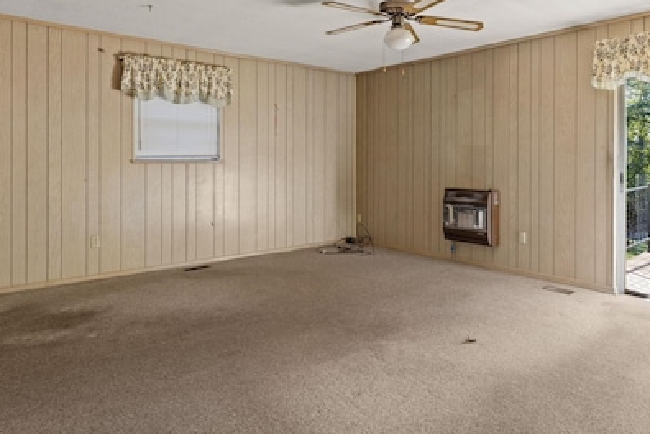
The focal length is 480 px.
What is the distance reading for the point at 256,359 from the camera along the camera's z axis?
116 inches

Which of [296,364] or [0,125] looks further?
[0,125]

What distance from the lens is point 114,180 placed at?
5115mm

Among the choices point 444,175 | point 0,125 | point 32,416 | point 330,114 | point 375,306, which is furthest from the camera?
point 330,114

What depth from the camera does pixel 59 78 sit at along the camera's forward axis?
475cm

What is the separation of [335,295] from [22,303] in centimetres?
247

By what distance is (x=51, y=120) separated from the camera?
476 centimetres

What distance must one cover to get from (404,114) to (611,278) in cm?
308

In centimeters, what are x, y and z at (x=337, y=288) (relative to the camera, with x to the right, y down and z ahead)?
(14, 62, 442)

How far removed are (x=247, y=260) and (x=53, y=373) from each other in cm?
293

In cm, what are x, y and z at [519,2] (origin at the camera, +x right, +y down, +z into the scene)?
(149, -164, 336)

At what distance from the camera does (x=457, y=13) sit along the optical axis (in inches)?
147

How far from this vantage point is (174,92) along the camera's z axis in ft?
17.2

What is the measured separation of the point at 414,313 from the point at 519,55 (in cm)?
279

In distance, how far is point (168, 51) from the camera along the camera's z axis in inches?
207

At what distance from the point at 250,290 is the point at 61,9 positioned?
2.79m

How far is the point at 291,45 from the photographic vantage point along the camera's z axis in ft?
16.6

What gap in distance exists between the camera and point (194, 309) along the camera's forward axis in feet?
13.0

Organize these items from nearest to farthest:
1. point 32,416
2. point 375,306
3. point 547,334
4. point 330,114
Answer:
1. point 32,416
2. point 547,334
3. point 375,306
4. point 330,114

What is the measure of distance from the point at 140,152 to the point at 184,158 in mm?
436

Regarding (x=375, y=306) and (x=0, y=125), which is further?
(x=0, y=125)

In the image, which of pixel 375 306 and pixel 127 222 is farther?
pixel 127 222

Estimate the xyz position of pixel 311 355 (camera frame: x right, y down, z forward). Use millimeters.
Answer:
(-58, 797, 2960)
